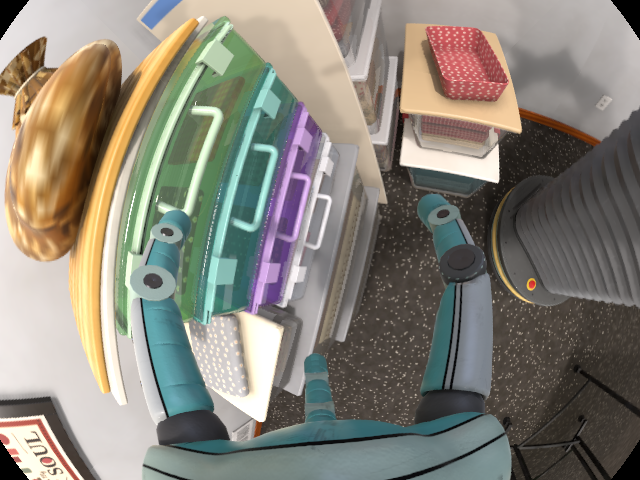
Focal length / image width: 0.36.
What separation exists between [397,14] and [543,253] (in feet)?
3.546

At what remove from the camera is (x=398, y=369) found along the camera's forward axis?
99.3 centimetres

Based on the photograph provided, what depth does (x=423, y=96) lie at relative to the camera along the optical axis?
19.09 inches

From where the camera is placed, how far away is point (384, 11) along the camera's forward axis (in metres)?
0.577

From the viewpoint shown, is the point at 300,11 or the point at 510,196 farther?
the point at 510,196

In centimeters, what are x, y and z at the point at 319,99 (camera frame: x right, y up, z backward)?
(-0.1, 37.0, -52.1)

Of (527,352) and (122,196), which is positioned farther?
(527,352)

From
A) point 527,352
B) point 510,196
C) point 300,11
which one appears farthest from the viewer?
point 527,352

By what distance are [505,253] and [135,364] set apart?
4.452 ft

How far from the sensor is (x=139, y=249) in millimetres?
155

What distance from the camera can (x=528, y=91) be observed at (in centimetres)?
63.1

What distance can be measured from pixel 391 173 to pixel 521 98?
0.924m

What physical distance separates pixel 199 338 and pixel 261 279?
9.29 inches

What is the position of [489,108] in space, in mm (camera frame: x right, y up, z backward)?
(446, 346, -409)

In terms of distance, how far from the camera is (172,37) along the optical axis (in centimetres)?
14.1

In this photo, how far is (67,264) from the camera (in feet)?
0.966

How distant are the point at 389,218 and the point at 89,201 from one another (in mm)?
1133

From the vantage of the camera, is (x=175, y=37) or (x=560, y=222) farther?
(x=560, y=222)

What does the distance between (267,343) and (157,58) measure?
450 millimetres

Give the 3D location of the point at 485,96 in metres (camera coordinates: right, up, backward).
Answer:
(0.424, 0.368, -0.390)

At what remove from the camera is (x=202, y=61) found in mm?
151

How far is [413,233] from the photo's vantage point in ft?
3.460

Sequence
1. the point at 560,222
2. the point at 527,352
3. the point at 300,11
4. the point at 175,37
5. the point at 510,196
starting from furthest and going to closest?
the point at 527,352 > the point at 510,196 > the point at 560,222 > the point at 300,11 > the point at 175,37
